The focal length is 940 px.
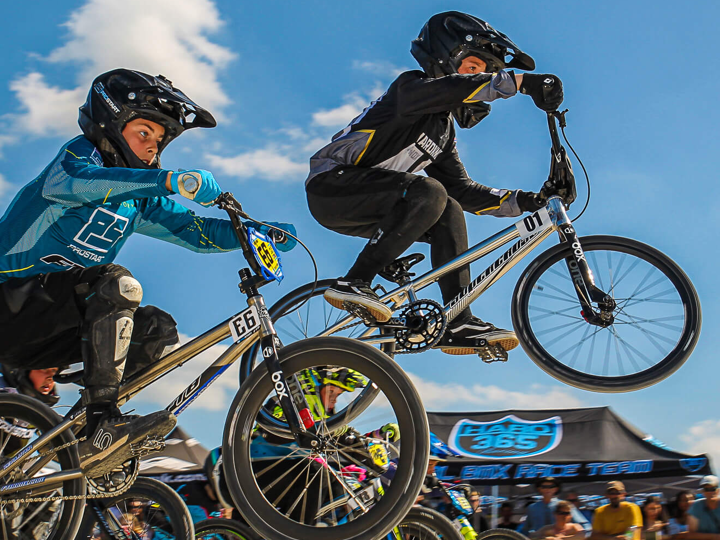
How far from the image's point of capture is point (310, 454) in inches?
176

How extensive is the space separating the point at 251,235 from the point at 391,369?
1319 mm

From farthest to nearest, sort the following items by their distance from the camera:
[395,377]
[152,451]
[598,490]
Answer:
[598,490] → [152,451] → [395,377]

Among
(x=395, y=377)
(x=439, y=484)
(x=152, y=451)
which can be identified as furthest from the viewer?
(x=439, y=484)

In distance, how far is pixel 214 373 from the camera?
530 cm

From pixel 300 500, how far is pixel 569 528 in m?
6.47

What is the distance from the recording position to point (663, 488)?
11553mm

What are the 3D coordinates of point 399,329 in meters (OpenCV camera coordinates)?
(0.24, 0.35, 5.56)

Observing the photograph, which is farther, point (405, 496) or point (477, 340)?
point (477, 340)

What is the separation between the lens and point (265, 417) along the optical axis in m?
4.93

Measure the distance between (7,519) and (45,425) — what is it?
0.57 metres

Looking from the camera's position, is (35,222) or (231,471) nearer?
(231,471)

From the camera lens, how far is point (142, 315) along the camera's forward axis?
5.45 m

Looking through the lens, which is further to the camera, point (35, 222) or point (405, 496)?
point (35, 222)

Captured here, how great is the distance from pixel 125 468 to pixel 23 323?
993mm

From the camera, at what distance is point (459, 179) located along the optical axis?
6672 mm

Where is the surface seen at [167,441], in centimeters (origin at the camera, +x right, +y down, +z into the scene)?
(-112, 100, 546)

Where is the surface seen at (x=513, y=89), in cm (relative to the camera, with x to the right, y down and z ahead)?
(92, -108, 560)

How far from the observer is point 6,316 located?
17.3ft

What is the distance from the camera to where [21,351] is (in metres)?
5.39

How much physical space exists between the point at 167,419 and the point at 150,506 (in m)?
1.01

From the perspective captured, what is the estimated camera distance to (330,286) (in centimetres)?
573

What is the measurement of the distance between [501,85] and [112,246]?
8.21 feet
